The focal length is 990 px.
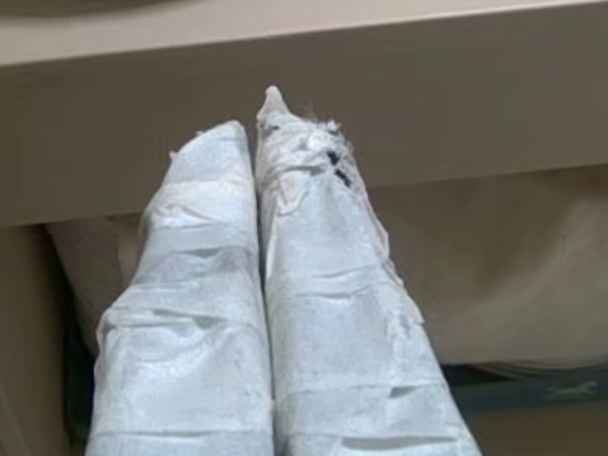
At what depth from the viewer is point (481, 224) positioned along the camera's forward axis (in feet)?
2.122

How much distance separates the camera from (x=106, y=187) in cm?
41.6

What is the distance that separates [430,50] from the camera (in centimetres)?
38.0

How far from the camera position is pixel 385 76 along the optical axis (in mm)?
386

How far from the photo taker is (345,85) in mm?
386

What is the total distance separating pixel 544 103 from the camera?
0.416 meters

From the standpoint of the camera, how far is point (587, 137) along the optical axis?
1.437 feet

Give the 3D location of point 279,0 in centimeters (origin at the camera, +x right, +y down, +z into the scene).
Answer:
(-1.0, -8.6, 37.3)

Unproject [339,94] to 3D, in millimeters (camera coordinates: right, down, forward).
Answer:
(13, -52, 388)

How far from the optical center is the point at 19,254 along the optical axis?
62.5cm

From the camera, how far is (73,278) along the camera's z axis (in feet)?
2.299
